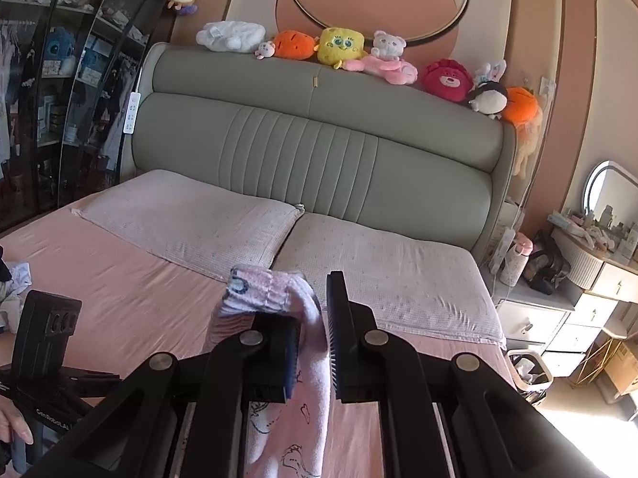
The physical width of the grey padded headboard at pixel x=361, y=149 comes out to 51.5 centimetres.
The grey padded headboard at pixel x=361, y=149 appears at a camera distance of 100.1 centimetres.
The distance separating the pink bed sheet at pixel x=145, y=305 and the grey padded headboard at pixel x=361, y=149 is roughly 81.2 centimetres.
